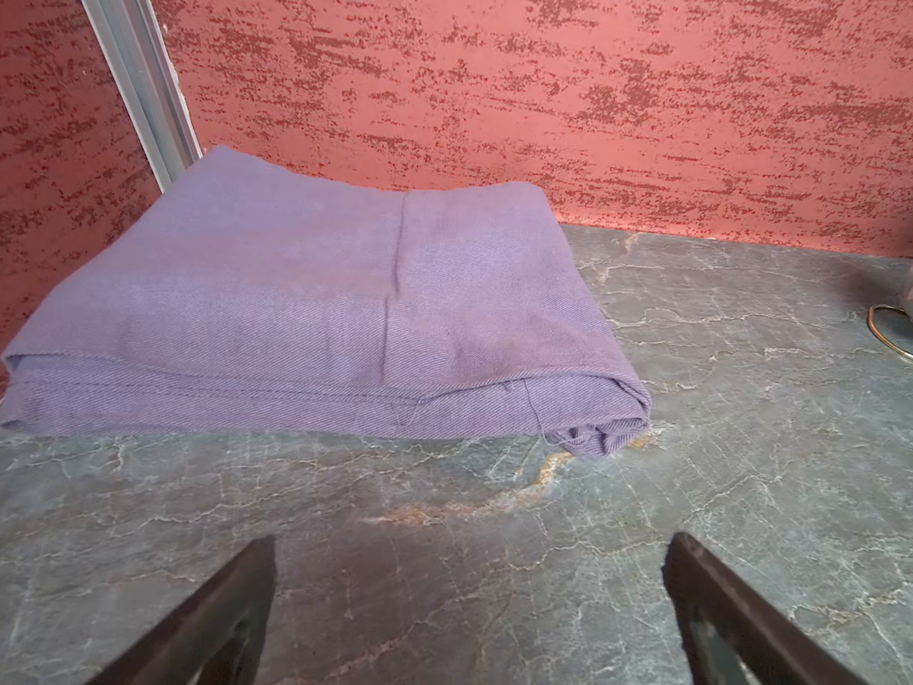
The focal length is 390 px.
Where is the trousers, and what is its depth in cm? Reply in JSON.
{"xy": [308, 300], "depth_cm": 23.0}
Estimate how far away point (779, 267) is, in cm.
40.2
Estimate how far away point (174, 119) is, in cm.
37.7
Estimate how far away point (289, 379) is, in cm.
21.9
